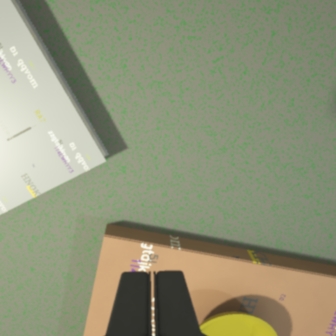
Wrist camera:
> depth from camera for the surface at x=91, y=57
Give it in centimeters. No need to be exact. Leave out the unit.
20
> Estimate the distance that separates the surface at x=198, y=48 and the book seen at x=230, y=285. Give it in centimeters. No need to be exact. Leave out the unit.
19
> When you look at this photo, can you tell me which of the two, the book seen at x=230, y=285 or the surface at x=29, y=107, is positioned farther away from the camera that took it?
book seen at x=230, y=285
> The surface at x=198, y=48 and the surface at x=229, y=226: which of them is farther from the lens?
surface at x=229, y=226
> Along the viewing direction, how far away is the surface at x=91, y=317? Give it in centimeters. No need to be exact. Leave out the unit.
25
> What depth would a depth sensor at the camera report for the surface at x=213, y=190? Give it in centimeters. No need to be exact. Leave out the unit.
24
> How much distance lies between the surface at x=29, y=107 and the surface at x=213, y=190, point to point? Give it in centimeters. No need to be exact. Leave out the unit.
15
